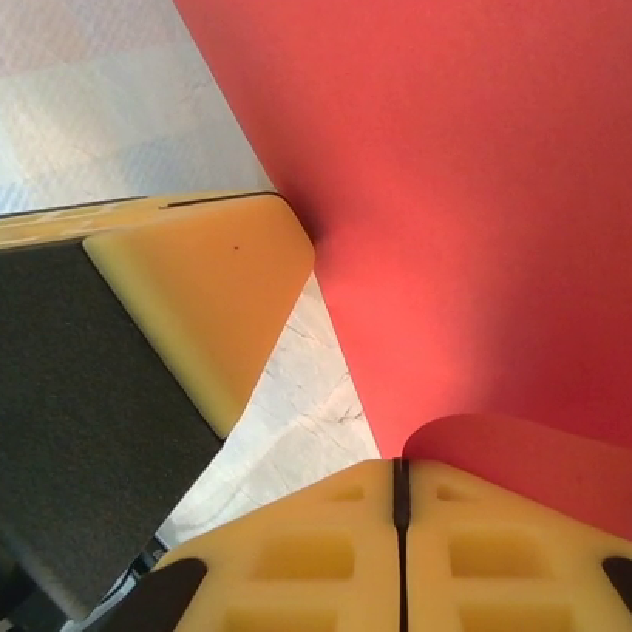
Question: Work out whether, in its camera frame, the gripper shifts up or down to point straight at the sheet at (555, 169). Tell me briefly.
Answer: Looks like up.

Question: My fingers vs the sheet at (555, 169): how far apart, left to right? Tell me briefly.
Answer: From here, 0.019 m to the right.

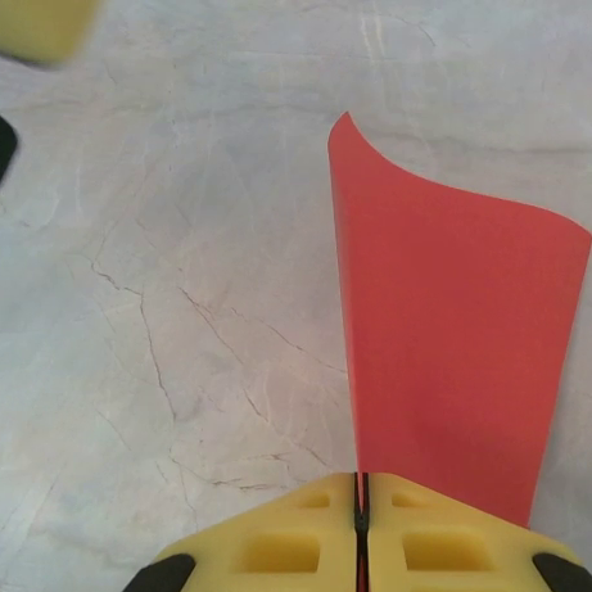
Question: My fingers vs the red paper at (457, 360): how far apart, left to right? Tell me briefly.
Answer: From here, 0.028 m to the right.

